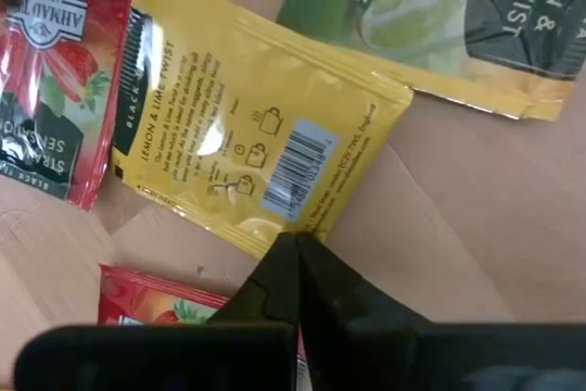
Suppose a light puff of air blows the yellow sachet at [258, 117] slightly toward the camera's left. Do the yellow sachet at [258, 117] and the red sachet at [34, 131] end up further apart or closer together?
Answer:
Closer together
To set a cup at the far right of the pair in the image, next to which object should it go, the red sachet at [34, 131] or the yellow sachet at [258, 117]?
Answer:
The yellow sachet
